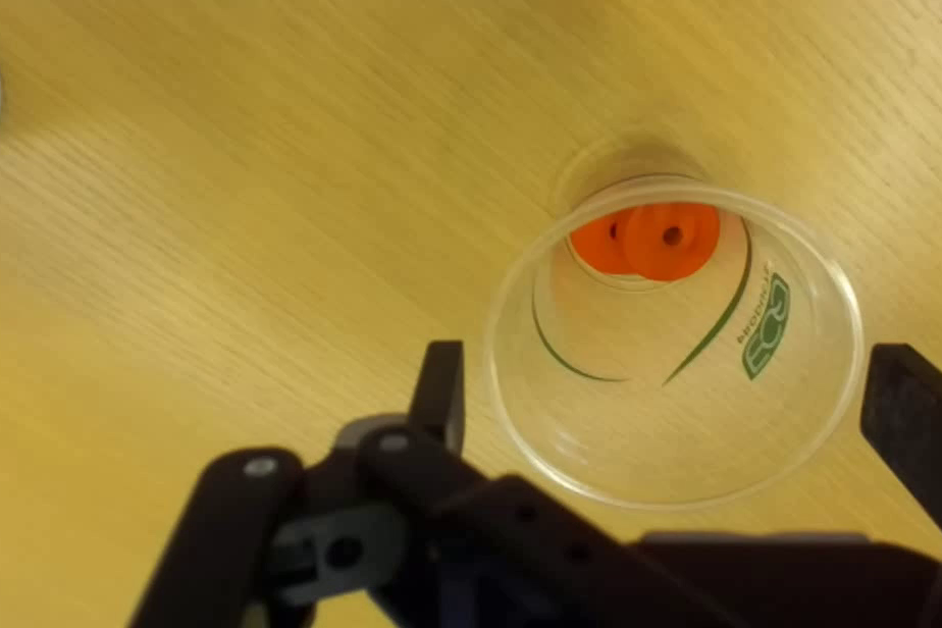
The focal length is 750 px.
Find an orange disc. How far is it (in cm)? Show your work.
Pixel: (670, 231)
Opposite edges: (620, 242), (717, 242)
Size in pixels = 717 - 620 = 97 px
Real size: about 3.6 cm
Distance from the camera = focal length * real size / size in pixels = 750 * 3.6 / 97 = 27.8 cm
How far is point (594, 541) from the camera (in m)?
0.087
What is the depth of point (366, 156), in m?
0.285
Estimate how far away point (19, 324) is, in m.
0.325
